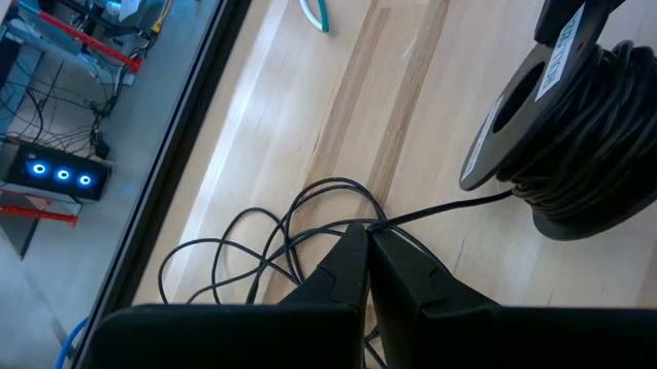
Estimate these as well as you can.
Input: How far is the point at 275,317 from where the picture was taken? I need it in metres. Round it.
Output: 0.03 m, roughly.
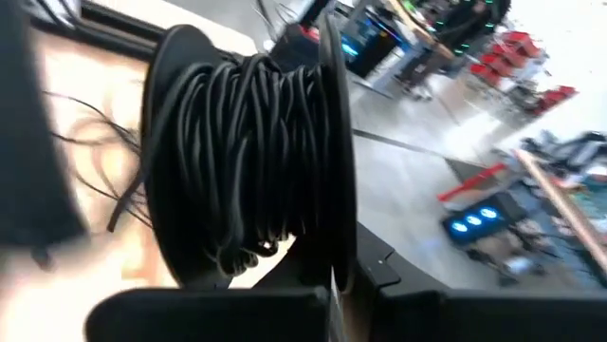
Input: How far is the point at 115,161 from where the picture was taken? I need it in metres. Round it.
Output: 0.34 m, roughly.
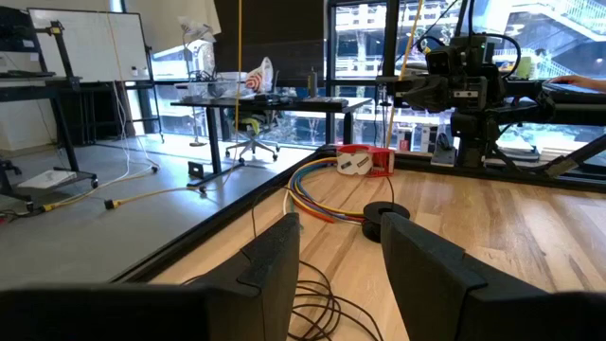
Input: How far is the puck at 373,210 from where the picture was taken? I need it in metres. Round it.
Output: 0.47 m, roughly.
